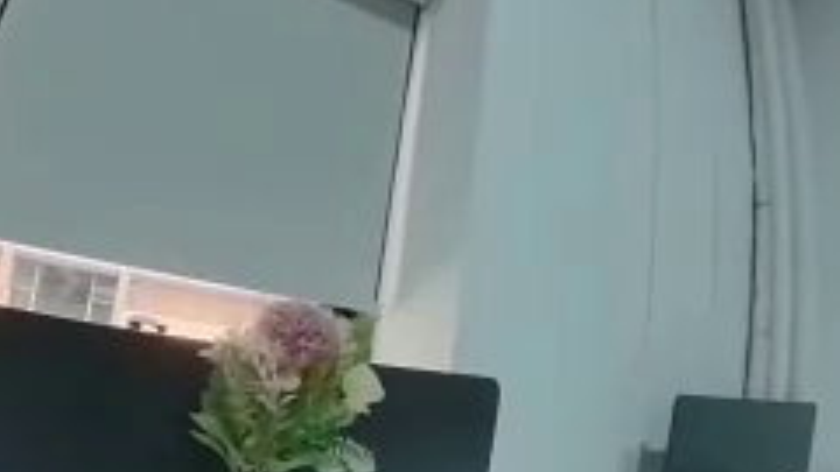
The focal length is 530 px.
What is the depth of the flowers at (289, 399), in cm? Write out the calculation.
Actual size ≈ 15.1 cm
Edges: (195, 428), (376, 373)
Apparent size = sqrt((376 - 195)^2 + (428 - 373)^2) = 189 px
Depth = focal length * actual size / apparent size = 530 * 15.1 / 189 = 42.3 cm
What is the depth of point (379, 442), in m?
0.576
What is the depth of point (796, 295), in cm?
126.8
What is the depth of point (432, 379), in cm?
61.2
